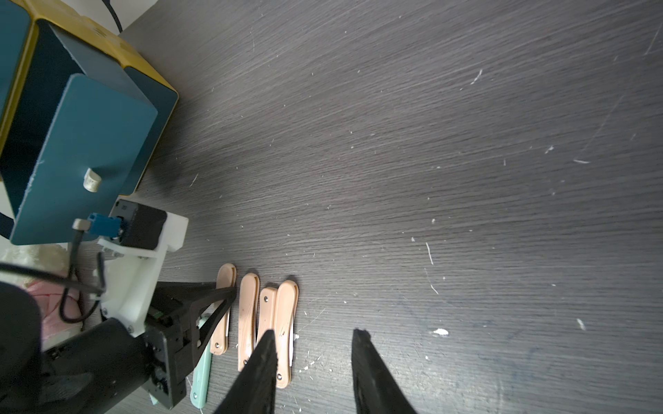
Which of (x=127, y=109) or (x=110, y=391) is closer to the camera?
(x=110, y=391)

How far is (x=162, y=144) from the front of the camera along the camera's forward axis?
385 mm

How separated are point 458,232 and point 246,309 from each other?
8.92 inches

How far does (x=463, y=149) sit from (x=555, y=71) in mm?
72

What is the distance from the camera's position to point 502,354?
6.43 inches

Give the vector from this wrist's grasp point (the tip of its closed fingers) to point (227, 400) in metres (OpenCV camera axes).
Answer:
(-0.024, -0.006, -0.037)

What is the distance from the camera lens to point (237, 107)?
310 mm

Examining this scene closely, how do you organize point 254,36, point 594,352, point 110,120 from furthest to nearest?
point 254,36 > point 110,120 > point 594,352

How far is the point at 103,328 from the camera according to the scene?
0.175m

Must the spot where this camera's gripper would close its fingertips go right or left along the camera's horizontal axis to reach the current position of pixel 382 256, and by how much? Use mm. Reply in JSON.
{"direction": "right", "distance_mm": 54}

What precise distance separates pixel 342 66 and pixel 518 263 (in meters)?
0.225

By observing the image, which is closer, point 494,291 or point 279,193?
point 494,291

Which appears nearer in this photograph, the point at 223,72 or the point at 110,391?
the point at 110,391

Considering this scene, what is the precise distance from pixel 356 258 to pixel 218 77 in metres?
0.307

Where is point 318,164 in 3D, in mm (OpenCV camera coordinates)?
(-2, -44, 246)

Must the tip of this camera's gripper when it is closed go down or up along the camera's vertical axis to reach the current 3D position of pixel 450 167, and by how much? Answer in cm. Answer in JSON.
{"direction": "up", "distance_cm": 8.2}

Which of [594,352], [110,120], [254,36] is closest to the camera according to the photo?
[594,352]

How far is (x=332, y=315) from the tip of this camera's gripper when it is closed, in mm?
138

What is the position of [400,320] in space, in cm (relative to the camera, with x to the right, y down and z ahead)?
(6.7, 8.9, 19.6)

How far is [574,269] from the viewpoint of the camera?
150 millimetres

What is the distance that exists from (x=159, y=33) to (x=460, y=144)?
52.9 cm

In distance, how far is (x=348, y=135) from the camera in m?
0.233

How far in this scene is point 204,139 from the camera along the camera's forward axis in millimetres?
336

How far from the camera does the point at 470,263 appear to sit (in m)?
0.176

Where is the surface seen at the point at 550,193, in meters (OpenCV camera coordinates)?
(0.157, -0.010, 0.159)

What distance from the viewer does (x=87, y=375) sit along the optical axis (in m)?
0.152

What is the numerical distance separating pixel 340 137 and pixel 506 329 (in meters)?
0.198
